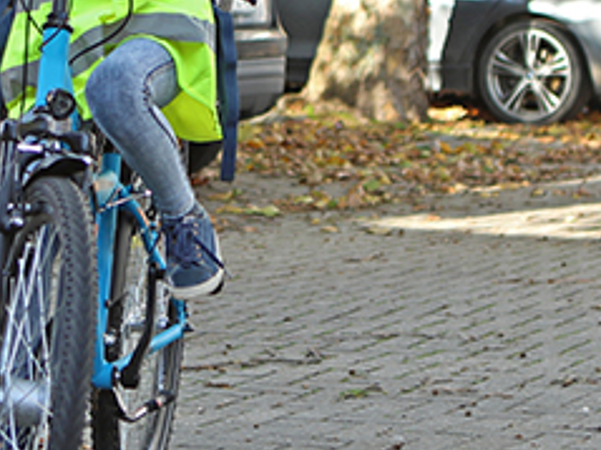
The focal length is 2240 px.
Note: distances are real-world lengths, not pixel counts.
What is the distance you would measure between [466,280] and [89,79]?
4.70 meters

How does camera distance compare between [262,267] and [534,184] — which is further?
[534,184]

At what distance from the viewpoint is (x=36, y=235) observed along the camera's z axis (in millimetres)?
4240

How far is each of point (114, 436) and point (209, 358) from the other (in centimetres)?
233

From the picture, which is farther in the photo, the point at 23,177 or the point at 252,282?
the point at 252,282

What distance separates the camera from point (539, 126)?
1574 centimetres

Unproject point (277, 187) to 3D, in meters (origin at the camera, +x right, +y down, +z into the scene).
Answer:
(-0.12, -0.21, 12.38)

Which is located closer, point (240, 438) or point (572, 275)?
point (240, 438)

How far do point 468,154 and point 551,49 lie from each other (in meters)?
2.12

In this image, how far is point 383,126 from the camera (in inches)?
600

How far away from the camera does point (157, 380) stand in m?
5.03

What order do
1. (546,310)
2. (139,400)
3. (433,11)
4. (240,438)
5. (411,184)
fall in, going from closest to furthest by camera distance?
(139,400)
(240,438)
(546,310)
(411,184)
(433,11)

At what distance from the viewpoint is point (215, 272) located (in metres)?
4.81

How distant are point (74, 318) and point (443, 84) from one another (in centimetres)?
1230

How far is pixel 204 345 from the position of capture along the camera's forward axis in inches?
291

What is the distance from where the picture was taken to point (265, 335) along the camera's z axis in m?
7.61

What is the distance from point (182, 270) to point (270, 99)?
6861 mm

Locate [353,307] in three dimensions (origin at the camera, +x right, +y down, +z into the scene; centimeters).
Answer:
(19, 30, 821)

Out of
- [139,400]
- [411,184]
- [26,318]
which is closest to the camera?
[26,318]

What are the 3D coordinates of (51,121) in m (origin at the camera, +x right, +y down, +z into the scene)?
(-0.48, -0.20, 4.35)

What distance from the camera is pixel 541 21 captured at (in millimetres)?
15731

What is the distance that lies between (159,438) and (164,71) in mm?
993

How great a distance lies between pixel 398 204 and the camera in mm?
11776
